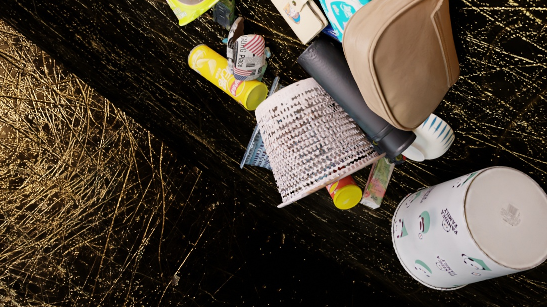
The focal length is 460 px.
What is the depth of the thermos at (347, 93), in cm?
82.0
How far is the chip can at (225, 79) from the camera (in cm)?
109.6
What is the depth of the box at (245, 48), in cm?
96.4
